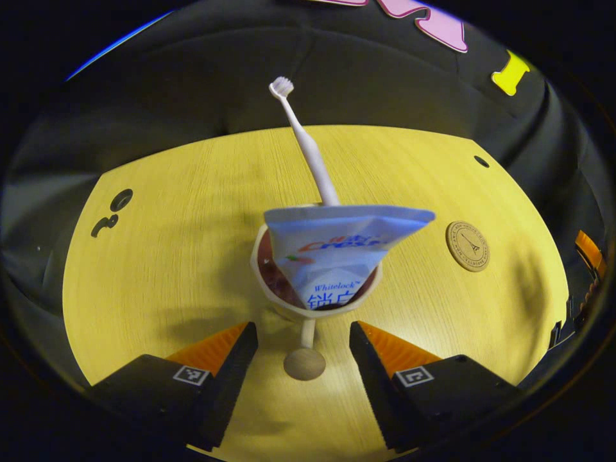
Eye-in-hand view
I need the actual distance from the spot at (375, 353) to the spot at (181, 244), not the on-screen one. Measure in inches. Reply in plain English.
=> Roughly 9.1 inches.
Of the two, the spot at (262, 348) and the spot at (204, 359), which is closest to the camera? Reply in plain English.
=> The spot at (204, 359) is nearer.
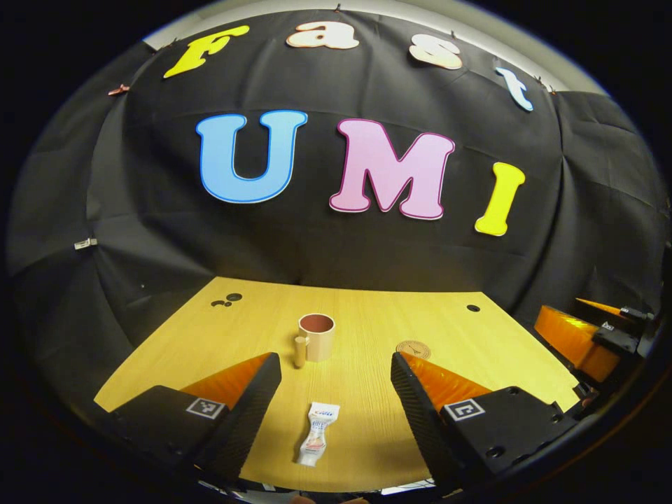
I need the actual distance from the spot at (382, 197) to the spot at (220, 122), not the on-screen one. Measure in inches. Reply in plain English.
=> Roughly 21.2 inches.
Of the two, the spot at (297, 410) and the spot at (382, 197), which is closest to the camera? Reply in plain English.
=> The spot at (297, 410) is nearer.
